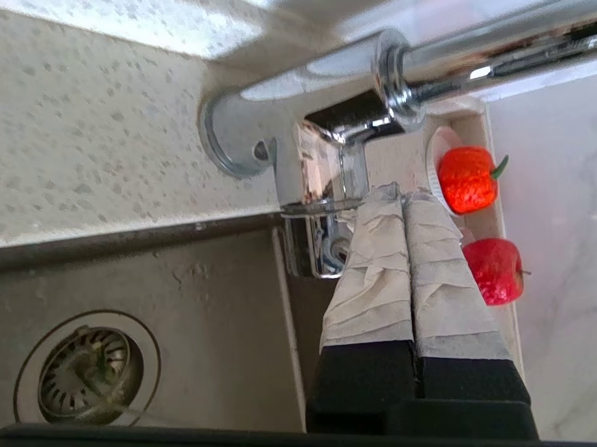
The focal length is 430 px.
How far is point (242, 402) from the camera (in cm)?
49.2
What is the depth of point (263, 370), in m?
0.527
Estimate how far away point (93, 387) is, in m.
0.358
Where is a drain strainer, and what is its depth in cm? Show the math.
Pixel: (87, 379)
Edge pixels: (23, 365), (158, 370)
Size in pixels = sqrt((158 - 23)**2 + (370 - 365)**2) = 135 px
Actual size ~ 11.0 cm
Distance = focal length * actual size / size in pixels = 430 * 11.0 / 135 = 35.0 cm
